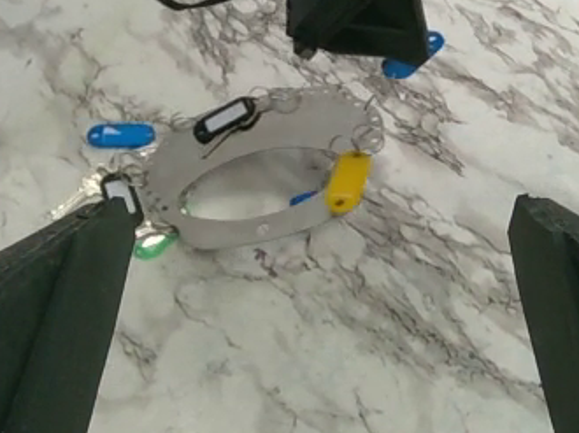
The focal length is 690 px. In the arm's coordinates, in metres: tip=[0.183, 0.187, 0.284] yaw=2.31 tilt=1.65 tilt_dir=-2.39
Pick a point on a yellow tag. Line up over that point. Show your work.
Yellow tag: pixel (351, 165)
Going straight down, the gripper lands: below the picture
Error right in the picture: about 0.042 m
Error up in the picture: about 0.197 m
Picture right, in the arm's axes = (cos(yaw), sin(yaw)) = (cos(2.31), sin(2.31)) = (-0.674, 0.739)
Picture up, in the arm's axes = (-sin(yaw), cos(yaw)) = (-0.739, -0.674)
Move = error right * picture right + error up * picture up = 0.042 * (-0.674, 0.739) + 0.197 * (-0.739, -0.674) = (-0.174, -0.102) m
Goal = tip + move = (0.183, 0.187) + (-0.174, -0.102) = (0.009, 0.085) m
Length of the move = sqrt((-0.174)^2 + (-0.102)^2) = 0.202 m
Lined up to begin with (within 0.02 m)? 0.202 >= 0.02, so no
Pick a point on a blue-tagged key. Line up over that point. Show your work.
Blue-tagged key: pixel (118, 137)
Going straight down, the gripper lands: below the picture
Error right in the picture: about -0.119 m
Error up in the picture: about 0.254 m
Picture right, in the arm's axes = (cos(yaw), sin(yaw)) = (cos(2.31), sin(2.31)) = (-0.674, 0.739)
Picture up, in the arm's axes = (-sin(yaw), cos(yaw)) = (-0.739, -0.674)
Move = error right * picture right + error up * picture up = -0.119 * (-0.674, 0.739) + 0.254 * (-0.739, -0.674) = (-0.108, -0.259) m
Goal = tip + move = (0.183, 0.187) + (-0.108, -0.259) = (0.075, -0.072) m
Length of the move = sqrt((-0.108)^2 + (-0.259)^2) = 0.281 m
Lined up to begin with (within 0.02 m)? 0.281 >= 0.02, so no
